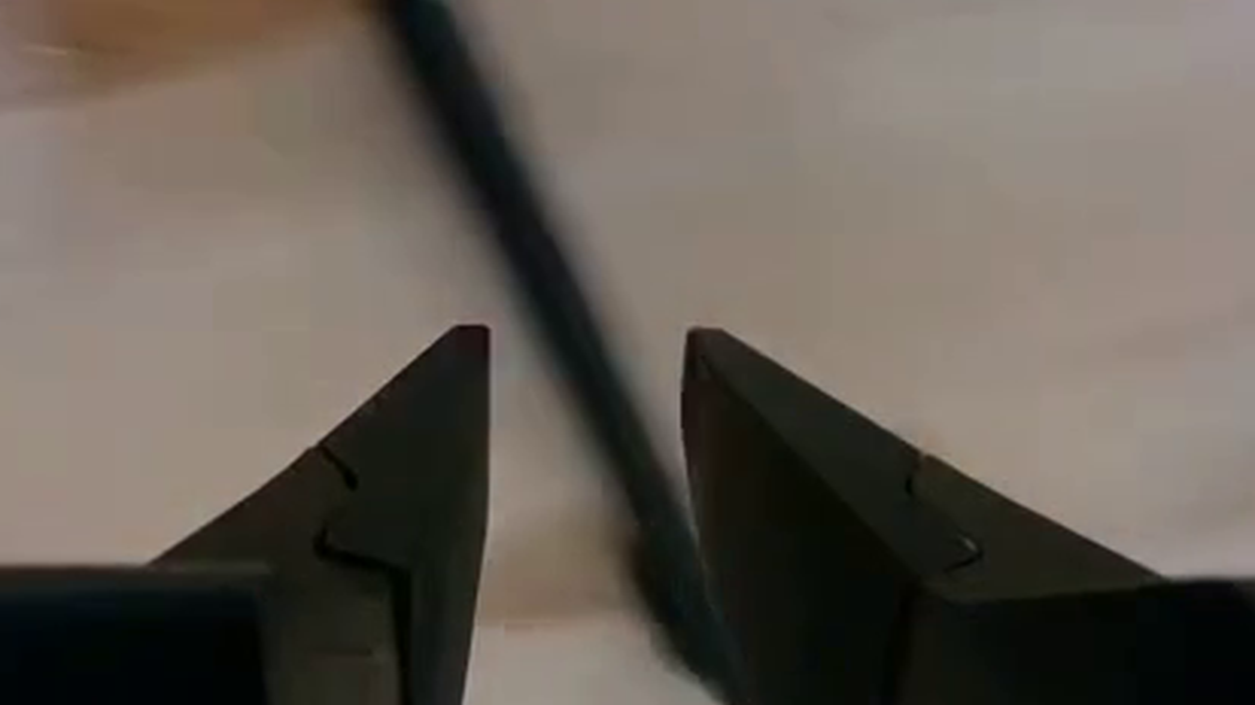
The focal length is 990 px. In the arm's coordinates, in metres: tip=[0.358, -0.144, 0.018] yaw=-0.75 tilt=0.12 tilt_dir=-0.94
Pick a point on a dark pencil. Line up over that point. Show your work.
Dark pencil: pixel (521, 256)
Spot straight below the gripper: (561, 269)
Error right in the image: about -0.006 m
Error up in the image: about 0.003 m
Image right, in the arm's axes = (cos(yaw), sin(yaw)) = (cos(-0.75), sin(-0.75)) = (0.732, -0.682)
Image up, in the arm's axes = (-sin(yaw), cos(yaw)) = (0.682, 0.732)
Move = error right * image right + error up * image up = -0.006 * (0.732, -0.682) + 0.003 * (0.682, 0.732) = (-0.002, 0.006) m
Target = tip + move = (0.358, -0.144) + (-0.002, 0.006) = (0.356, -0.138) m
Length of the move = sqrt((-0.002)^2 + 0.006^2) = 0.006 m
Lined up before moving (within 0.02 m)? 0.006 < 0.02, so yes
